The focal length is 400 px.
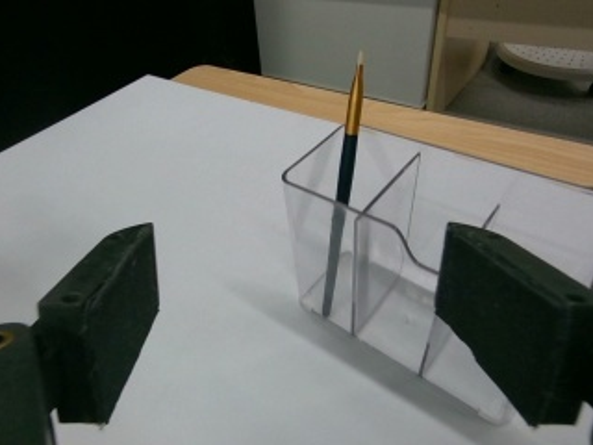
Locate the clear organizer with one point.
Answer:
[427,241]

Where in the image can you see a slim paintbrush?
(341, 195)

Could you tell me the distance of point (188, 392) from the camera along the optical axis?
219 mm

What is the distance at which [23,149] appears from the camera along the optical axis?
1.452 ft

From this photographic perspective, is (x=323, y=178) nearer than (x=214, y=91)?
Yes

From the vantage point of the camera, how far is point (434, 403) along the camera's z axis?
8.22 inches

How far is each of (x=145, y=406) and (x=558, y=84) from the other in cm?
190.3

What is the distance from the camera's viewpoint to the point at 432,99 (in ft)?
4.739

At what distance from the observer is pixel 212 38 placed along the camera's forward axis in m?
1.403

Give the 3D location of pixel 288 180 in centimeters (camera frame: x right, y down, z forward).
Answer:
(-0.4, -2.0, 19.5)

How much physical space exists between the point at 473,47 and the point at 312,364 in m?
1.690

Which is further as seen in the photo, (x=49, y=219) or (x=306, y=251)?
(x=49, y=219)

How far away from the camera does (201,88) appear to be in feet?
1.858

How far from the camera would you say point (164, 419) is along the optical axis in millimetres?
209

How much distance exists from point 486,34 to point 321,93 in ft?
3.239

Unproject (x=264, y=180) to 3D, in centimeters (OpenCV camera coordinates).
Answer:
(-3.0, -3.7, 35.9)

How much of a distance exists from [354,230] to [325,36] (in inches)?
57.81

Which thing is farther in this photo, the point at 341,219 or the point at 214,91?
the point at 214,91

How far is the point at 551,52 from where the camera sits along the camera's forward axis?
5.258 feet
